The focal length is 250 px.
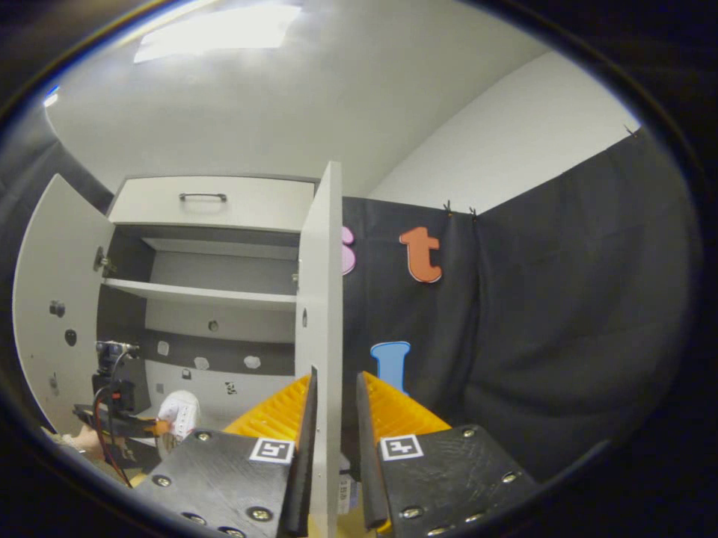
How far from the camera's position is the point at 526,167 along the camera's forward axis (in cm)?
118.2

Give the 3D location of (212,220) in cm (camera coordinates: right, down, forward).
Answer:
(-30.7, -12.0, 43.5)

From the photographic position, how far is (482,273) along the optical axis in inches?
39.94

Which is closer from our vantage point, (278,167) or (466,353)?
(466,353)

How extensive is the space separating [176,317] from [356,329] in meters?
0.626

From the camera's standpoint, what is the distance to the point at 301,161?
2.513 m

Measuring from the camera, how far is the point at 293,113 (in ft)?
5.837

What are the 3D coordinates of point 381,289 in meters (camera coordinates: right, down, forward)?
(0.089, 0.089, 0.922)

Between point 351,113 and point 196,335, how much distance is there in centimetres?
241.7

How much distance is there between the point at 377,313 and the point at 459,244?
54.5 centimetres

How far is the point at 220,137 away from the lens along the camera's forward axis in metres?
1.813

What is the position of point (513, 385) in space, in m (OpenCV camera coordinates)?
(0.644, 0.520, 0.727)

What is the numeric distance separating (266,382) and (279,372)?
0.181 ft

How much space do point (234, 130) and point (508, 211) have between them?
2434 mm

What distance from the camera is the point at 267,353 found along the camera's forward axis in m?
0.652

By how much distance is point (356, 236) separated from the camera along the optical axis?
102.3 cm

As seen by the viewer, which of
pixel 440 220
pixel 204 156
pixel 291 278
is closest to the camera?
pixel 291 278

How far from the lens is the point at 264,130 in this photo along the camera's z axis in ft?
6.272

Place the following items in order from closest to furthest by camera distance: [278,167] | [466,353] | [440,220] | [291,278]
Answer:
[291,278]
[466,353]
[440,220]
[278,167]

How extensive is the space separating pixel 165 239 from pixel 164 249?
0.131 meters

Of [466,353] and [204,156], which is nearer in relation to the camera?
[466,353]

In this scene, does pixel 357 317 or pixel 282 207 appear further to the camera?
pixel 357 317

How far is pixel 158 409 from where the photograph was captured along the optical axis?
0.451m
